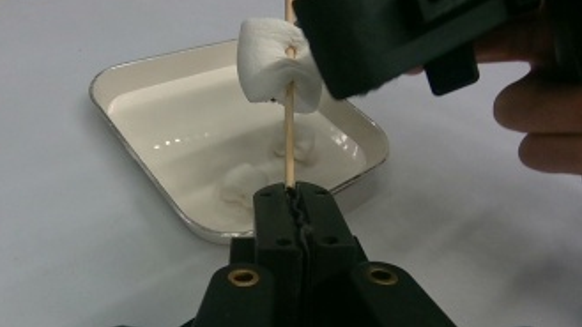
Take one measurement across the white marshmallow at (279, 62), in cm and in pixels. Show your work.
Actual size ≈ 3.1 cm
Opposite edges: (279, 20), (279, 101)
Size in pixels = 101 - 20 = 81 px
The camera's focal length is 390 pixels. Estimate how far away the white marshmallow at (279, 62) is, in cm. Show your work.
Distance = focal length · actual size / size in pixels = 390 · 3.1 / 81 = 14.9 cm
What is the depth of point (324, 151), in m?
0.257
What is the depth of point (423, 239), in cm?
22.6
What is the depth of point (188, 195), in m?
0.212
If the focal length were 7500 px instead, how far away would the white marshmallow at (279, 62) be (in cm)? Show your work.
Distance = focal length · actual size / size in pixels = 7500 · 3.1 / 81 = 287.0 cm
